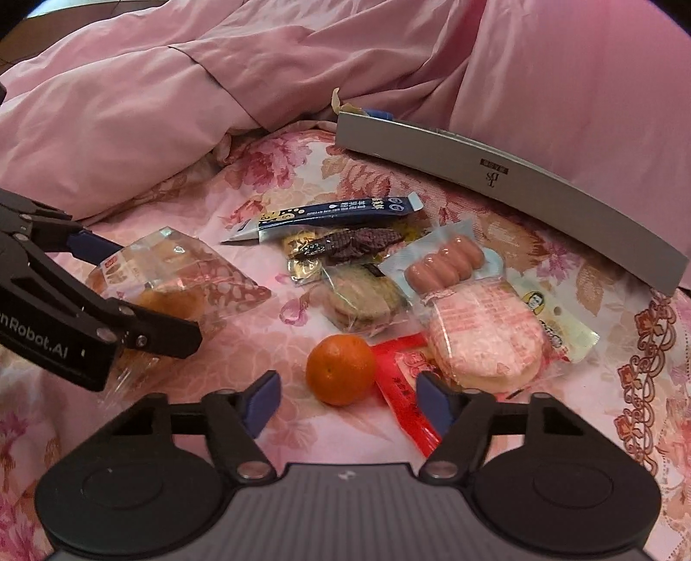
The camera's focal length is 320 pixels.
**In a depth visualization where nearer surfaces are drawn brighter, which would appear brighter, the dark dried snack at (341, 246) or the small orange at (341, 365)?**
the small orange

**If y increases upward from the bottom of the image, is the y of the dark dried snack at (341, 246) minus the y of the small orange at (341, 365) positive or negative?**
positive

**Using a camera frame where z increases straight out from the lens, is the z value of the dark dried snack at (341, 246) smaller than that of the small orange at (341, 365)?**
no

